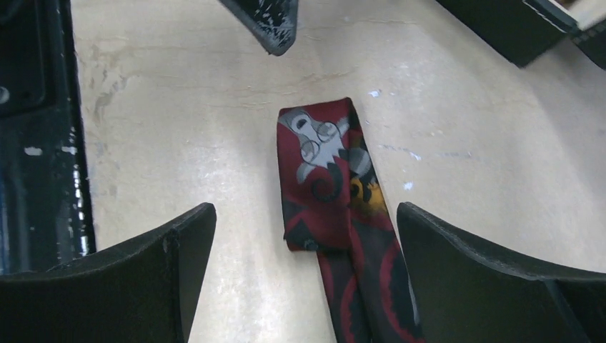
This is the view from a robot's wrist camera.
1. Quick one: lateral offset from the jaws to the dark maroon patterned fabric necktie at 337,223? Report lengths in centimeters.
right by 1.8 cm
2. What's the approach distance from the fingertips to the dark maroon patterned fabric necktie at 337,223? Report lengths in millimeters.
8 mm
